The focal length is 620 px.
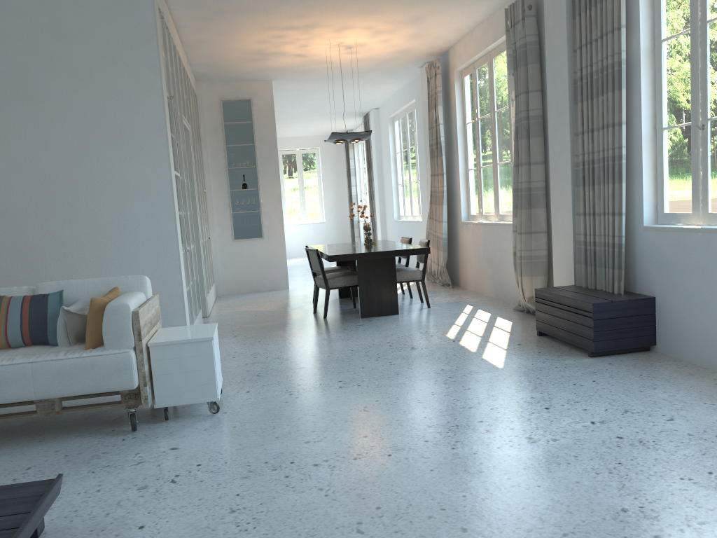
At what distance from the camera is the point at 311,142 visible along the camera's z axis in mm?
16798

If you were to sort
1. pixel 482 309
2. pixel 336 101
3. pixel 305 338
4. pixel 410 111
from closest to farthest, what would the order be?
pixel 305 338, pixel 482 309, pixel 410 111, pixel 336 101

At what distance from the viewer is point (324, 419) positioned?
357 cm

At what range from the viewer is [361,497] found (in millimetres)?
2583

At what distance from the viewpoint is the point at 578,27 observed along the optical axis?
5026 mm

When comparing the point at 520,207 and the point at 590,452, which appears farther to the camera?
the point at 520,207

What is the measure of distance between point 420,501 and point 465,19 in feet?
19.6

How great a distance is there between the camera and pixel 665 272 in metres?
4.38

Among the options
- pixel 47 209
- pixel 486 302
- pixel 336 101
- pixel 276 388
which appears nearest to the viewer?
pixel 276 388

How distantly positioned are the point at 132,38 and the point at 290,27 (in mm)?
2397

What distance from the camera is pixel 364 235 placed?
26.0 ft

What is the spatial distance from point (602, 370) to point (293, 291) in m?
5.98

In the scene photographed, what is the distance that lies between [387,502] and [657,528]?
3.25ft

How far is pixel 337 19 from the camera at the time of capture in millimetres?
6715

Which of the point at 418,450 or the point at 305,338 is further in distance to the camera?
the point at 305,338

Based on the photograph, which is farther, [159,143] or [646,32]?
[159,143]

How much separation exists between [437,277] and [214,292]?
3289 mm

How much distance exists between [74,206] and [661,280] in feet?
14.7

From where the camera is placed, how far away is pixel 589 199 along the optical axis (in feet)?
16.7

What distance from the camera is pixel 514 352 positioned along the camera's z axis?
15.9 ft

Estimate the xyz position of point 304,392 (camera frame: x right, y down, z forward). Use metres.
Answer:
(-0.36, 0.77, 4.14)

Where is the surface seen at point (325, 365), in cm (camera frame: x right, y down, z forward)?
(-25, 69, 483)

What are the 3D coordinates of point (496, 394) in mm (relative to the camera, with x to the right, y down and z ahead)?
(848, 722, 3827)
